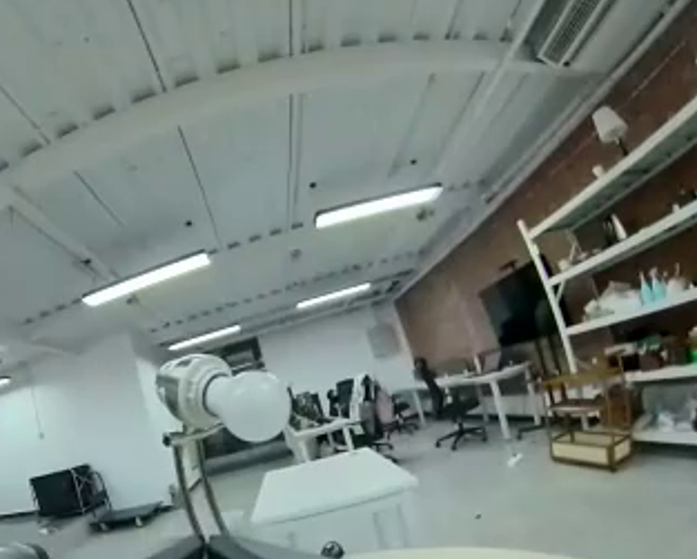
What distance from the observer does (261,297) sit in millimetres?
5125

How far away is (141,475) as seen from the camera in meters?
3.368

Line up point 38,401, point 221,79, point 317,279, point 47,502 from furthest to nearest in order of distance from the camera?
point 317,279 > point 38,401 > point 47,502 > point 221,79

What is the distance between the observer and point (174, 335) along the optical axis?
4.550 m

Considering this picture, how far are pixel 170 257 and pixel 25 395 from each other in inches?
127.95

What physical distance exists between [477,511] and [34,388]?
18.340ft

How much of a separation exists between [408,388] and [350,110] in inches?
169.79

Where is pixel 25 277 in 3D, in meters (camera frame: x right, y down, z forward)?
(-2.932, -0.231, 2.211)

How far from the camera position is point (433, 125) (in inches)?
122.31

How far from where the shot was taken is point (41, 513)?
94.72 inches

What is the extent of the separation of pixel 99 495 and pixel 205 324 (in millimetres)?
3107

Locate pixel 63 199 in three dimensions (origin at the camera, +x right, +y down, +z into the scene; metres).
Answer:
(-1.925, -0.724, 1.858)

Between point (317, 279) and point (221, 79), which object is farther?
point (317, 279)

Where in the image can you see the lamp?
(226, 397)

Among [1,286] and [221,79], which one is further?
[1,286]

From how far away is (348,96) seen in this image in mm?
2421

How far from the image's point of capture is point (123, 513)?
9.712 ft

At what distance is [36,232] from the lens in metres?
1.913
